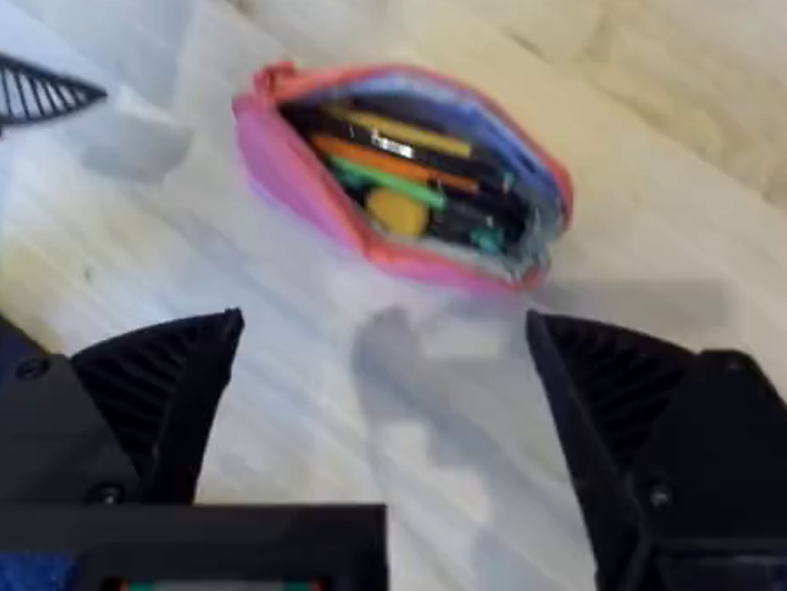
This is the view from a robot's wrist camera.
Distance (the pens at x=397, y=163, the bag at x=335, y=225): 6.2 cm.
the bag breadth: 10.9 cm.
the bag estimated length: 20.1 cm.
depth of the pens: 40.3 cm.
